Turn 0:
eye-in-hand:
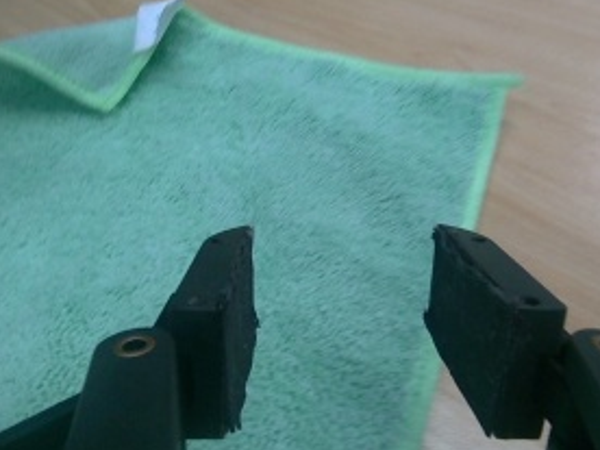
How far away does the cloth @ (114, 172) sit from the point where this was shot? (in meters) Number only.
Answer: 0.201
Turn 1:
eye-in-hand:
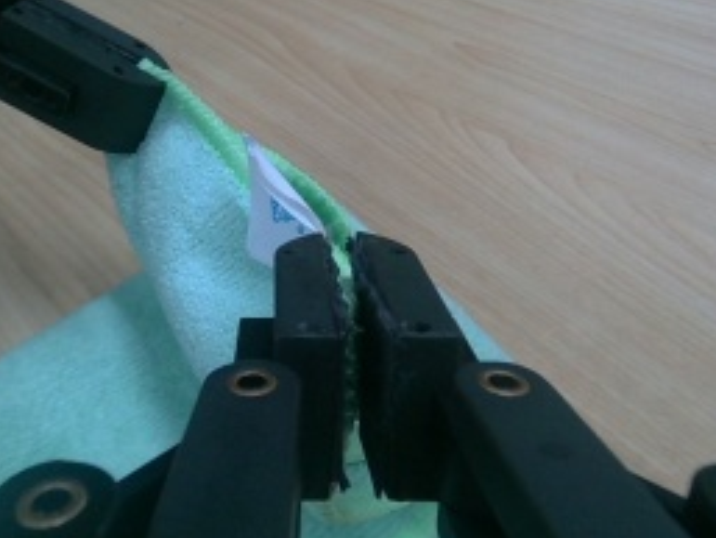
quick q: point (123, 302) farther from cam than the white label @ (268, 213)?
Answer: yes
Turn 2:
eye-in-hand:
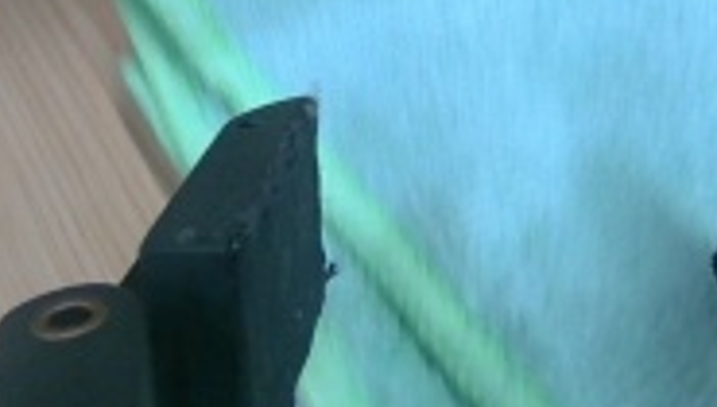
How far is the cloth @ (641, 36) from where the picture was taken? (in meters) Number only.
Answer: 0.128
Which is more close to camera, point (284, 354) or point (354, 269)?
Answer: point (284, 354)
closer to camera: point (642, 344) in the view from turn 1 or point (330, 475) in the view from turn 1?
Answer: point (330, 475) in the view from turn 1
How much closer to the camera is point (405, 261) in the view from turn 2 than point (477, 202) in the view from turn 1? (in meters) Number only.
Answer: 0.127
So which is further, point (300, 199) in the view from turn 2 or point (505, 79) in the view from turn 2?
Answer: point (505, 79) in the view from turn 2
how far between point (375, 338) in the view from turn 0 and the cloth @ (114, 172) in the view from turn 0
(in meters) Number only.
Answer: 0.129
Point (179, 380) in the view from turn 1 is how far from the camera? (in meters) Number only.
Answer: 0.179
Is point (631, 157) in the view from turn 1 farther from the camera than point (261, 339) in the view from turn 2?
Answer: yes
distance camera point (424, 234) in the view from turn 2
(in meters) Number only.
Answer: 0.108
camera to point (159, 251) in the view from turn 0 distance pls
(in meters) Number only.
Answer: 0.174
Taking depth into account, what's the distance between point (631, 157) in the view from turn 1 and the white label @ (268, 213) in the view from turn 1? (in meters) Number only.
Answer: 0.194
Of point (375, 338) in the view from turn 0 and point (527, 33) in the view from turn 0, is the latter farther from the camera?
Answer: yes
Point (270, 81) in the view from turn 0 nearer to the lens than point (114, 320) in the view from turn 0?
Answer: no
